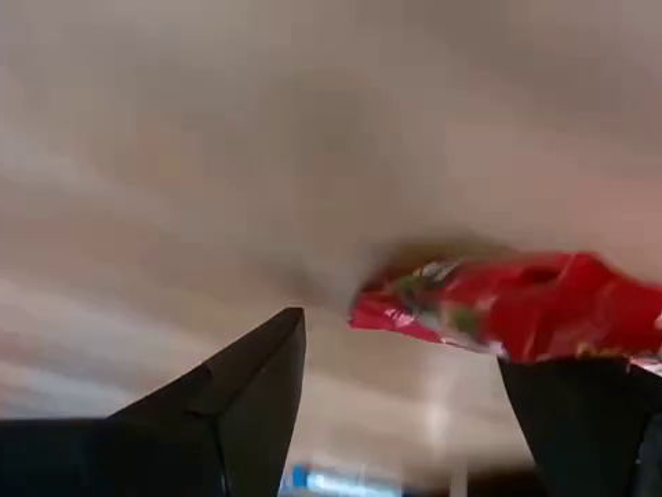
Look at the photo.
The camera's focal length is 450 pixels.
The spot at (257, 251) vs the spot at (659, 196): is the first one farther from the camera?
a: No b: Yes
b

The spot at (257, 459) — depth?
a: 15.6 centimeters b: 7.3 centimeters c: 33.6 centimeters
b

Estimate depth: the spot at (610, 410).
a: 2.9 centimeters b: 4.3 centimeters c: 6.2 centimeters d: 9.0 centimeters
c

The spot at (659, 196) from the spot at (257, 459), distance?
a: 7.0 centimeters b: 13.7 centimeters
a

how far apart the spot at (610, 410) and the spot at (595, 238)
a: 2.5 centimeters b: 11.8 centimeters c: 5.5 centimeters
a

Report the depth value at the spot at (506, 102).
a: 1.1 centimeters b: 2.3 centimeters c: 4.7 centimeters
c

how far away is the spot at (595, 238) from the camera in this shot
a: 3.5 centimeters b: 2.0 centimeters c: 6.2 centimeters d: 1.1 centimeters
c

